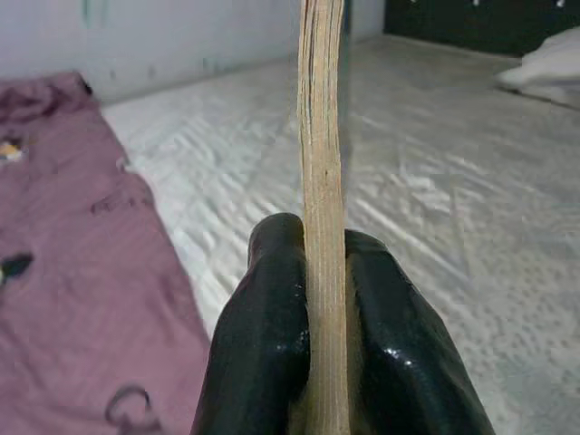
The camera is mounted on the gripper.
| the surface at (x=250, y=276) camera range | 0.071 m |
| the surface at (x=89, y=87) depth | 1.101 m |
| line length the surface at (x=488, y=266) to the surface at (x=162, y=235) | 0.505 m |
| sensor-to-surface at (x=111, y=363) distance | 0.413 m |
